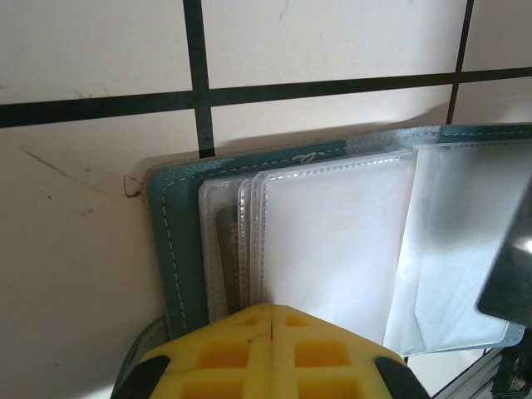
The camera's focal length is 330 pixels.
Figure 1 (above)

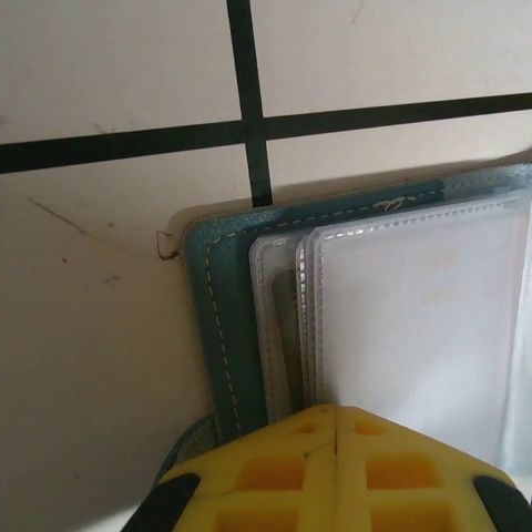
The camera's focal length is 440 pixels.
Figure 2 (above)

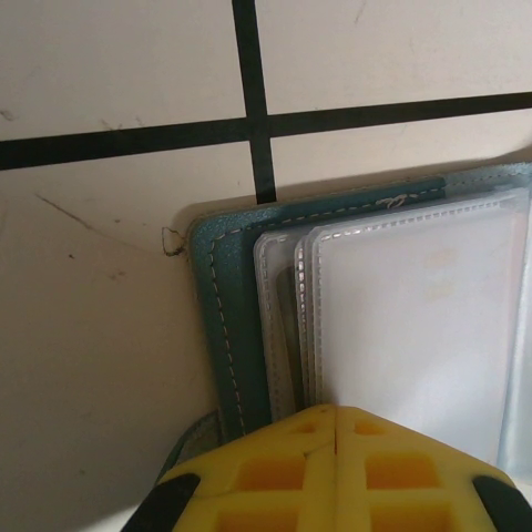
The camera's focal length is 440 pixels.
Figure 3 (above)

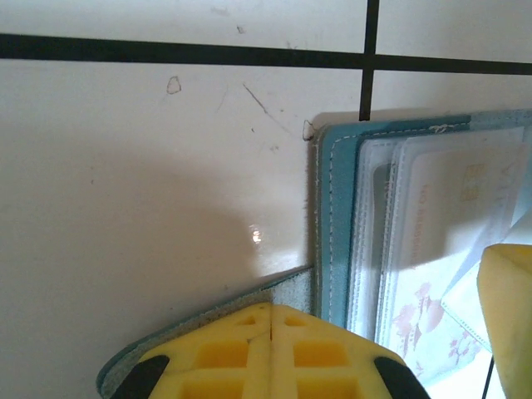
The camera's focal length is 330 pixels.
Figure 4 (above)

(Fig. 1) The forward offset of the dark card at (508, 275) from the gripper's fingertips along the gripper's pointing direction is 45 millimetres.
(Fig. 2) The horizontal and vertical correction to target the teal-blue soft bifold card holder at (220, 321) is 21 millimetres to the left and 28 millimetres up.
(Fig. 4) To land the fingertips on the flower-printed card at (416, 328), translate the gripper 50 millimetres to the right, 16 millimetres down and 12 millimetres forward.
